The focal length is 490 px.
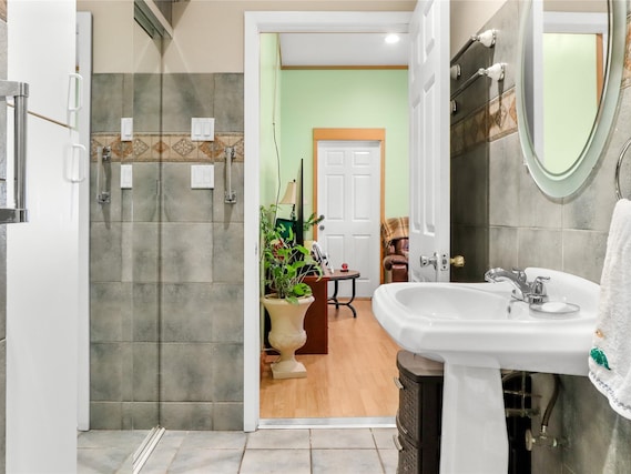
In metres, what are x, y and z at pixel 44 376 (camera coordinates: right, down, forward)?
(-0.73, 0.38, 1.32)

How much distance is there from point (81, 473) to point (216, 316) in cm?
109

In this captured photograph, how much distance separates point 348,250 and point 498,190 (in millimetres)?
4495

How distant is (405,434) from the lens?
5.63 ft

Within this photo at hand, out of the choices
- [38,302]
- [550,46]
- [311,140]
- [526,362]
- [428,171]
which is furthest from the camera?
[311,140]

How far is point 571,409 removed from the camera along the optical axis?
141 cm

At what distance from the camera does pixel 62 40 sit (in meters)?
1.38

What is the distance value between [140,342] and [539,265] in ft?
5.83

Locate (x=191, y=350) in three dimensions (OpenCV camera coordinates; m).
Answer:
(-0.64, 0.58, 2.53)

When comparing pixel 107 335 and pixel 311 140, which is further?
pixel 311 140

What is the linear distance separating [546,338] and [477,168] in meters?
1.29

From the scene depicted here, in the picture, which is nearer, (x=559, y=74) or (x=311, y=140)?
(x=559, y=74)

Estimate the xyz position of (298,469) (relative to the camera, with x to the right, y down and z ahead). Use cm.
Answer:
(-7, 101, 214)

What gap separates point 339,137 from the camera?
20.8 feet

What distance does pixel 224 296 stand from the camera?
2.54 m

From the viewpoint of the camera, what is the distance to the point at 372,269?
6.41 meters

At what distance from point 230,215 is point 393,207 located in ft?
13.6

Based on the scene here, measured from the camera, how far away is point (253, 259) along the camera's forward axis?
8.26ft

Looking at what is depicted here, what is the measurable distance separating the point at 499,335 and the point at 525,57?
1.08 meters

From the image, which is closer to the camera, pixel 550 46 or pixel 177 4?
pixel 550 46

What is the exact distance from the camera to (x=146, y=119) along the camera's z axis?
238 cm

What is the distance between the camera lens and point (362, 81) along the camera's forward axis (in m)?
6.30

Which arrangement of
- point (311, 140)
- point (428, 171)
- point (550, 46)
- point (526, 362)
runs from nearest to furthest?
point (526, 362) < point (550, 46) < point (428, 171) < point (311, 140)
